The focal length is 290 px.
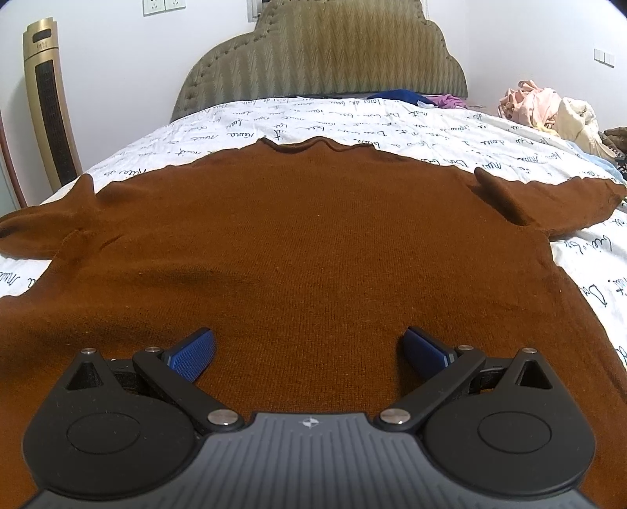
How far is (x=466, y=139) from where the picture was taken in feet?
1.46

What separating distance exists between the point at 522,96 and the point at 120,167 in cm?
133.8

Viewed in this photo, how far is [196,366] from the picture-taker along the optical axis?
113 millimetres

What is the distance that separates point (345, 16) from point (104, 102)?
114.9 cm

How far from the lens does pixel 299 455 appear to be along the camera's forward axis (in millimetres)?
48

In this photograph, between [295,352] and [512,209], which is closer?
[295,352]

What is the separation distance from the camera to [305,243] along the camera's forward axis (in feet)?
0.62

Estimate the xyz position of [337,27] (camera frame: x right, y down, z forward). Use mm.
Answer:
(137, -1110, 1076)

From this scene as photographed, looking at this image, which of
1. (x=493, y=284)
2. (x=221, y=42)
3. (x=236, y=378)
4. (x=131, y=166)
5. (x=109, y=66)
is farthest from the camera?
(x=221, y=42)

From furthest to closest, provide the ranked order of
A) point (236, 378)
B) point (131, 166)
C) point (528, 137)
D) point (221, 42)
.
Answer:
point (221, 42) → point (528, 137) → point (131, 166) → point (236, 378)

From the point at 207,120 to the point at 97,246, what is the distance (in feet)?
1.45

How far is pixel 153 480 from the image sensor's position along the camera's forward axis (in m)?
0.04

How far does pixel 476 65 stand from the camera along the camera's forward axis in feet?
5.30

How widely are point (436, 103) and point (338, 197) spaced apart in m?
1.13

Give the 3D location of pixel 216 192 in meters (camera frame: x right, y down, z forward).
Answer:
(-0.085, -0.061, 0.255)

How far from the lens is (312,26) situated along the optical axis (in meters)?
1.02

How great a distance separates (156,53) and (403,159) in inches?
42.42

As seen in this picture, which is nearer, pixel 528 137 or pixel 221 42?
pixel 528 137

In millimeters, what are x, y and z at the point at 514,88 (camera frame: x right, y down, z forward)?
(1446, -1210, 1421)

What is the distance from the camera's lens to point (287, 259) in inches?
7.03

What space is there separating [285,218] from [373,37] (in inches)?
60.93

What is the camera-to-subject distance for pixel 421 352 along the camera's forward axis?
11.2 cm
